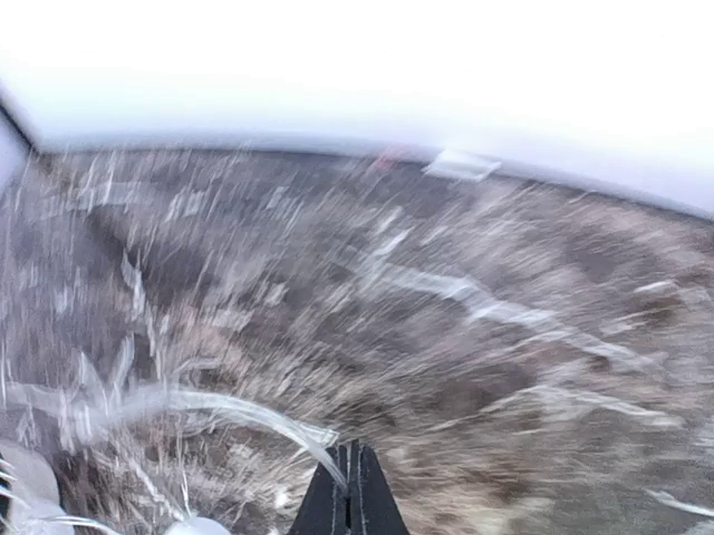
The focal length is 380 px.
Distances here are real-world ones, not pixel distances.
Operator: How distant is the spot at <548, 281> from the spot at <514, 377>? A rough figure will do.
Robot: ~9 centimetres
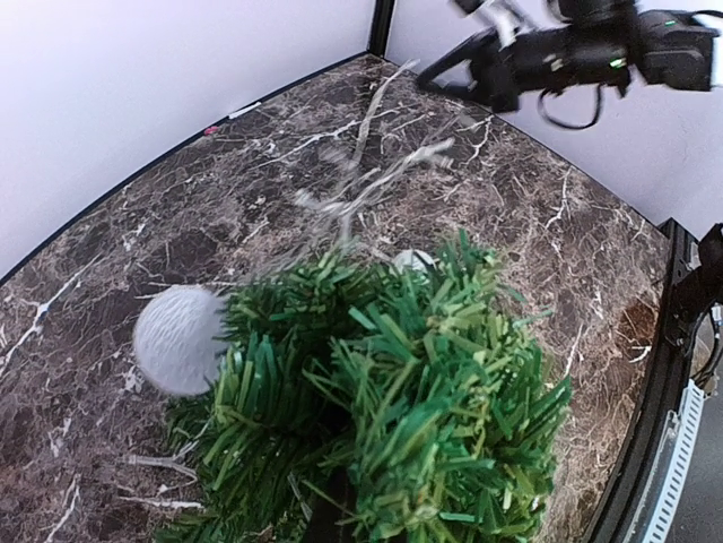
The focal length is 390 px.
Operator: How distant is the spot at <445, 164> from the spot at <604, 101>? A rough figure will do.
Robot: ~35 centimetres
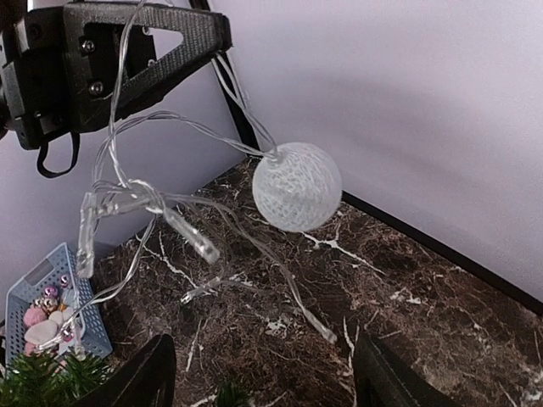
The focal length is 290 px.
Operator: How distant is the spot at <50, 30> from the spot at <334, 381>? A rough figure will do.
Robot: ~40 centimetres
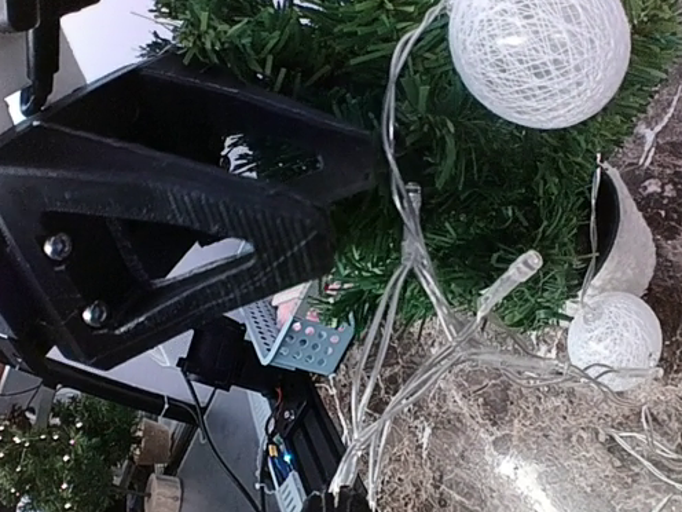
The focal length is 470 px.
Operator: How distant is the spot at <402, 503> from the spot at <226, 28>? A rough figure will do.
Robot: ~35 centimetres
